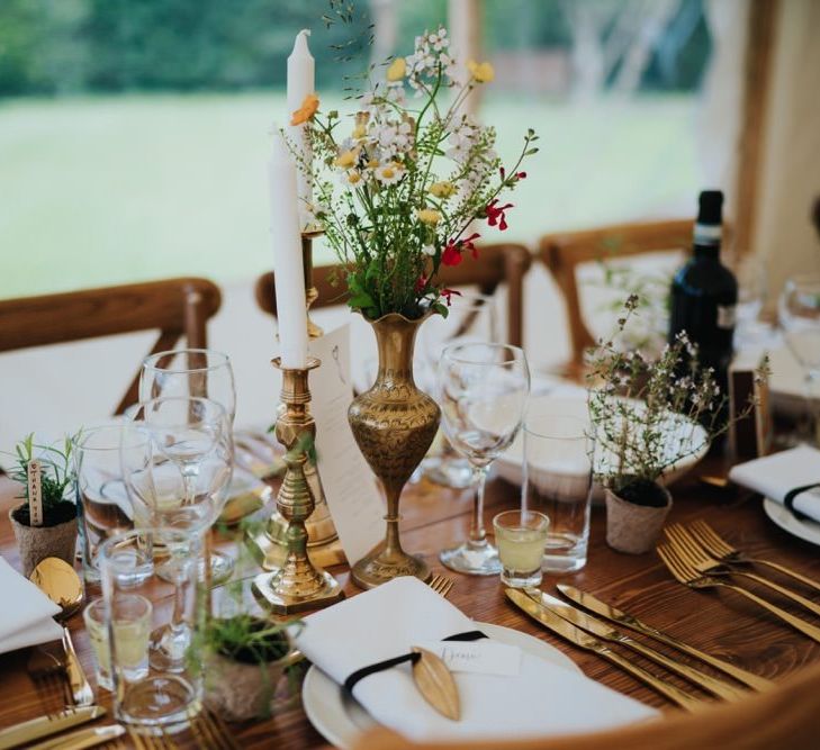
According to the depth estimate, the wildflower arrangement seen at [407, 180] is 102.6 cm from the camera.
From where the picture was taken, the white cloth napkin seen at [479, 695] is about 91.4 cm away.
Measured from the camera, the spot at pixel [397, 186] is 101.7 cm away.
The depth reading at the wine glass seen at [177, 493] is 101.9 cm.
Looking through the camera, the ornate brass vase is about 106.8 cm away.
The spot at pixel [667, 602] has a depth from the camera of 107.8 cm.
